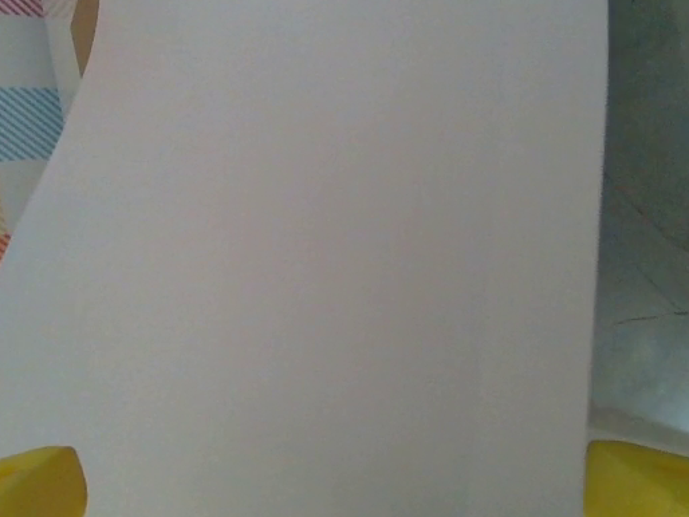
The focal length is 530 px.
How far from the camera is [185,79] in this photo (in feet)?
0.83

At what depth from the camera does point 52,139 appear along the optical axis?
65.1 cm

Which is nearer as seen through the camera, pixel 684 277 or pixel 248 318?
pixel 684 277

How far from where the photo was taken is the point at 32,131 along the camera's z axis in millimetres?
637

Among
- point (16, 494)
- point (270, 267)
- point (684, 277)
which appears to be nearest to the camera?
point (16, 494)

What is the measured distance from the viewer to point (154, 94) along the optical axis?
26.7 cm

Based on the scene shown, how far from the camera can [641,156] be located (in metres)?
0.12

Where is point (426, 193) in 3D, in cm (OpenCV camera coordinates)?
(2.6, -2.0, 16.7)

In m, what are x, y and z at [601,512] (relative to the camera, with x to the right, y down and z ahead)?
(0.043, 0.043, 0.088)

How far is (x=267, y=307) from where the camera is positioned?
19.9cm

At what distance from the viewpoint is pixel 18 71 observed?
62.9 cm

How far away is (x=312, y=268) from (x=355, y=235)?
0.073 ft

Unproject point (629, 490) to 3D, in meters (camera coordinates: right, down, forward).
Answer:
(0.043, 0.036, 0.081)

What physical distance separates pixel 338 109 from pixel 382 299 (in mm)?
70

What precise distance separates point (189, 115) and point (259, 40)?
0.167 feet

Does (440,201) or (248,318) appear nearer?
(440,201)

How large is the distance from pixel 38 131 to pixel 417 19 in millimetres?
629

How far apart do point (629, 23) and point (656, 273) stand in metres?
0.06

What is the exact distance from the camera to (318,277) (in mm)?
189

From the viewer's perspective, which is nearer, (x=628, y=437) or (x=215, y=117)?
(x=628, y=437)

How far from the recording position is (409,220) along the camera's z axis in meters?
0.17

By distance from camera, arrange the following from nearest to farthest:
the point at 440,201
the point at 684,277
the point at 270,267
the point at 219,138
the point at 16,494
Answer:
the point at 16,494
the point at 684,277
the point at 440,201
the point at 270,267
the point at 219,138

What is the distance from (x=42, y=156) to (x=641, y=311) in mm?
697
